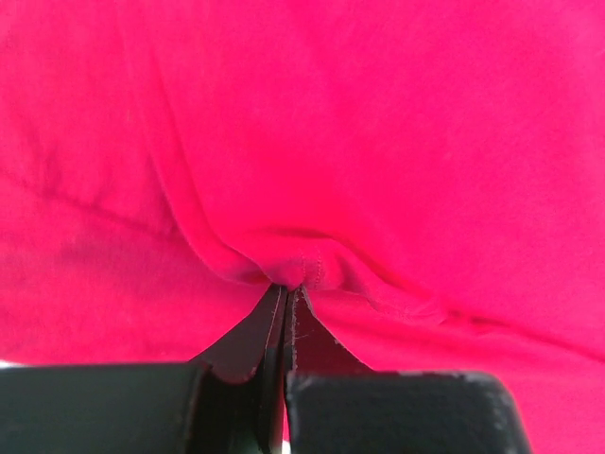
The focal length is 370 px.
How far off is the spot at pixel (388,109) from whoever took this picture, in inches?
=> about 5.6 inches
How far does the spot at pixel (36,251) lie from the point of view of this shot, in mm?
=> about 152 millimeters
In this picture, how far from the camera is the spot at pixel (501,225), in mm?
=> about 160 millimeters
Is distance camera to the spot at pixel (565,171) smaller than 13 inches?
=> yes
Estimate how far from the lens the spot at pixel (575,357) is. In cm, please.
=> about 18.0 centimeters
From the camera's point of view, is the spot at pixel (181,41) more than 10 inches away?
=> no
